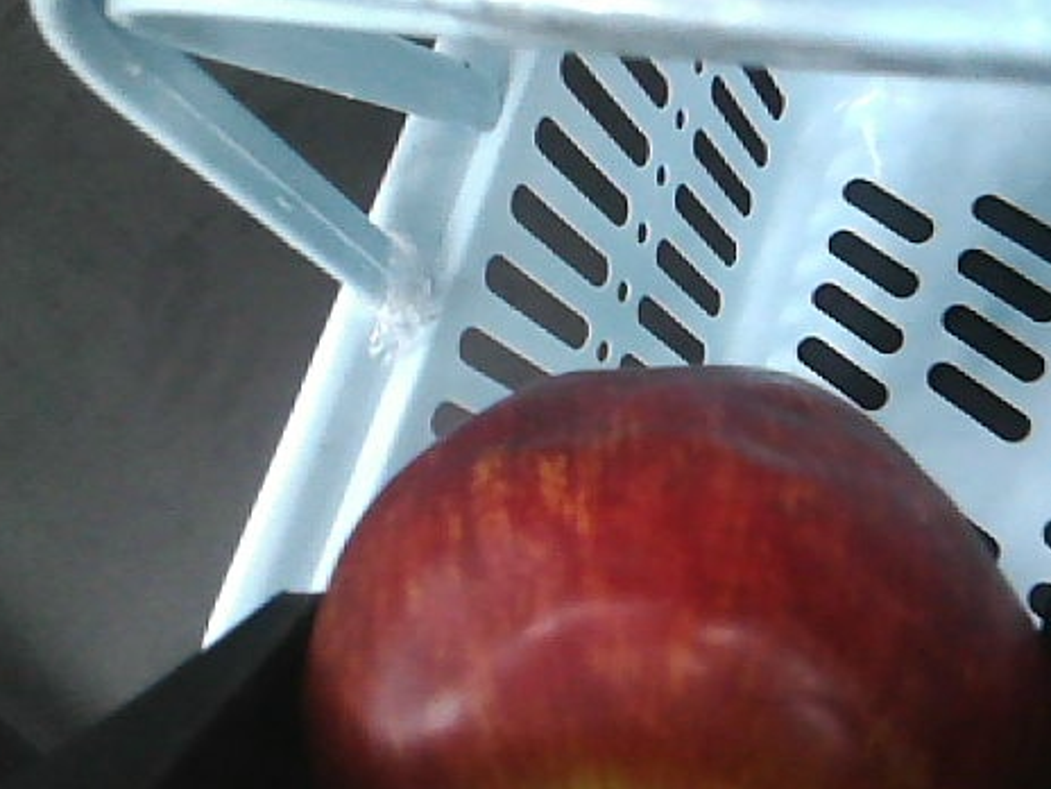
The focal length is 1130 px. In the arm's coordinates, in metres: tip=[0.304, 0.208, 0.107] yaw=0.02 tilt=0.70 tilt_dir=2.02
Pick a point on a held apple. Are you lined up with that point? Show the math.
Held apple: pixel (678, 669)
Going straight down, the gripper lands at: (689, 683)
Gap right in the picture ~ 0.005 m
Gap up in the picture ~ 0.001 m
Picture right, in the arm's axes = (cos(yaw), sin(yaw)) = (cos(0.02), sin(0.02)) = (1.000, 0.020)
Picture up, in the arm's axes = (-sin(yaw), cos(yaw)) = (-0.020, 1.000)
Move = gap right * picture right + gap up * picture up = 0.005 * (1.000, 0.020) + 0.001 * (-0.020, 1.000) = (0.005, 0.001) m
New position = tip + move = (0.304, 0.208) + (0.005, 0.001) = (0.309, 0.209) m
Distance to move = sqrt(0.005**2 + 0.001**2) = 0.005 m
Lined up (within 0.02 m)? 0.005 < 0.02, so yes
